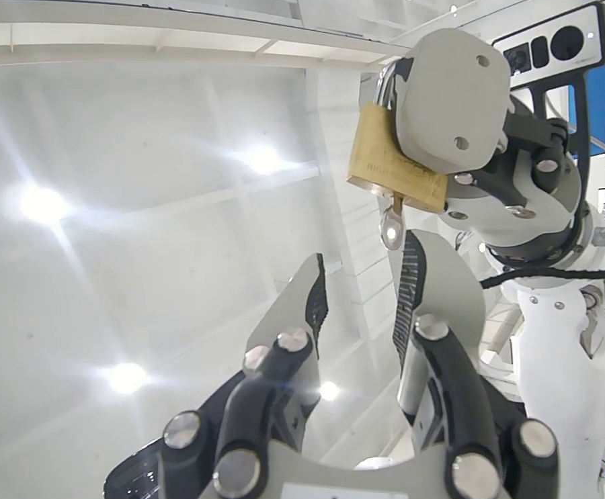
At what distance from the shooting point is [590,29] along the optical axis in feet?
0.475

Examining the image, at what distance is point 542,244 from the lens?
0.183 m

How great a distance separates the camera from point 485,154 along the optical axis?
0.115 m

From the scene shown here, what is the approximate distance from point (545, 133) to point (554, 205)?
3.9 cm

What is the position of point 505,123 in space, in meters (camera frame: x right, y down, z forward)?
(0.087, -0.054, 0.126)

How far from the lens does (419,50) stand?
0.118 metres

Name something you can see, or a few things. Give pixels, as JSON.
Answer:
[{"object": "key", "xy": [392, 228]}, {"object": "black braided cable", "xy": [584, 275]}]

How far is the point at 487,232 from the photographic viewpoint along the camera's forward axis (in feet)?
0.617

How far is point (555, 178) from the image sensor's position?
0.442 feet

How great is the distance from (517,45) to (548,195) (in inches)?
4.24

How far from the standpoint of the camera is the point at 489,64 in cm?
12.1

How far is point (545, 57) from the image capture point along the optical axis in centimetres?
16.6

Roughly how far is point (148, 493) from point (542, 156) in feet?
2.340

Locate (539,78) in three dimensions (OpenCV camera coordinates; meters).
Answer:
(0.141, -0.103, 0.170)
